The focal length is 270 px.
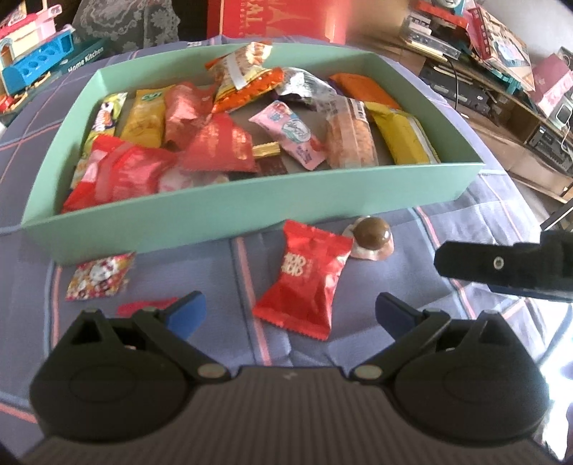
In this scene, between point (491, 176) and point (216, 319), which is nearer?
point (216, 319)

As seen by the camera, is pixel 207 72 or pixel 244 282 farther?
pixel 207 72

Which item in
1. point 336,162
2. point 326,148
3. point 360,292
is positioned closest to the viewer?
point 360,292

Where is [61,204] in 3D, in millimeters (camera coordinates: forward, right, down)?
(160, -190, -21)

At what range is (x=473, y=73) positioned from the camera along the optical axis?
0.615 metres

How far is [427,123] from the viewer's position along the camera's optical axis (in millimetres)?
259

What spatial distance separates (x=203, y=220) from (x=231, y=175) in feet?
0.189

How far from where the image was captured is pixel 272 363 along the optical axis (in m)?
0.145

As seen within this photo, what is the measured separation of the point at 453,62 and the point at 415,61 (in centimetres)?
14.1

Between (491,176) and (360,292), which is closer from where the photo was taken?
(360,292)

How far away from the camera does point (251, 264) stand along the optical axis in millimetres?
179

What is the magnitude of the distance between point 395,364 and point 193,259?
0.148 metres

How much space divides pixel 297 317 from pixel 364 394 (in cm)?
11.0

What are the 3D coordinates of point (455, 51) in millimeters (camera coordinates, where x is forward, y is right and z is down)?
(585, 536, -572)

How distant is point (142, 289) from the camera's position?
156 millimetres

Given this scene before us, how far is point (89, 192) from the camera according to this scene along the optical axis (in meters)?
0.150

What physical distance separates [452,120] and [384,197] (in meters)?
0.303

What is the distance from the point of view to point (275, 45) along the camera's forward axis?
0.279 meters

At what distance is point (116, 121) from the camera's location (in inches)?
9.04

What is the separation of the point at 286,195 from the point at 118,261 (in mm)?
123

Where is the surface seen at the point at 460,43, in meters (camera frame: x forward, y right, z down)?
(0.593, 0.581, -0.635)

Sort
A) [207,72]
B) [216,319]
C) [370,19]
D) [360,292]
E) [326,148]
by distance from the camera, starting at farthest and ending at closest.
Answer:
[370,19] → [207,72] → [326,148] → [360,292] → [216,319]

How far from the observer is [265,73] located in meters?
0.226
